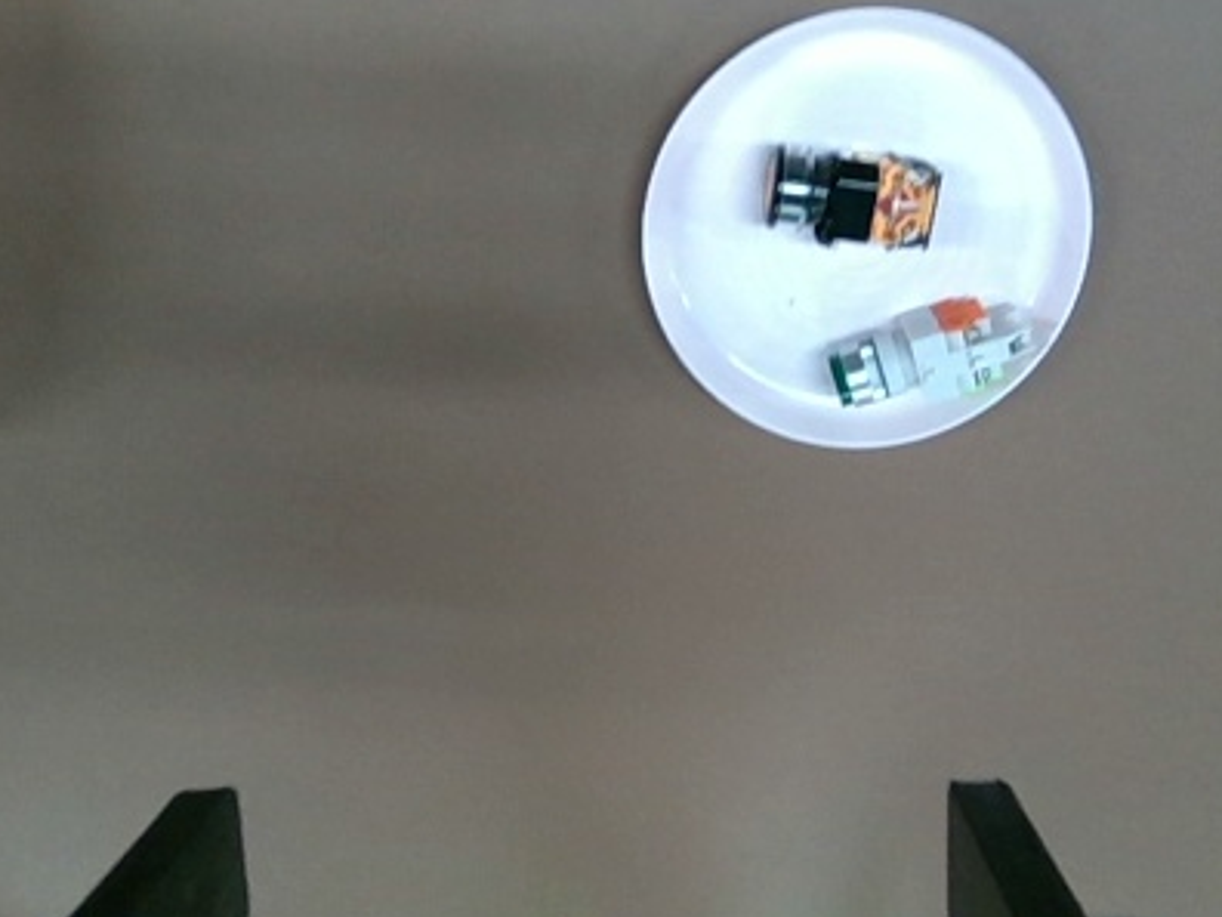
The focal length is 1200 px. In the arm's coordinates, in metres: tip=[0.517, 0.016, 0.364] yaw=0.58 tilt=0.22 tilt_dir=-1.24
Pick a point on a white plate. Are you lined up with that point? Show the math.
White plate: pixel (751, 297)
Where the gripper would land: (685, 238)
Offset right in the picture ≈ 0.028 m
Offset up in the picture ≈ -0.027 m
Picture right, in the arm's axes = (cos(yaw), sin(yaw)) = (cos(0.58), sin(0.58)) = (0.836, 0.548)
Picture up, in the arm's axes = (-sin(yaw), cos(yaw)) = (-0.548, 0.836)
Move = offset right × picture right + offset up × picture up = 0.028 × (0.836, 0.548) + (-0.027) × (-0.548, 0.836) = (0.038, -0.007) m
Target = tip + move = (0.517, 0.016) + (0.038, -0.007) = (0.555, 0.009) m
Distance to move = √(0.038² + (-0.007)²) = 0.039 m
Lined up (within 0.02 m)? 0.039 ≥ 0.02, so no
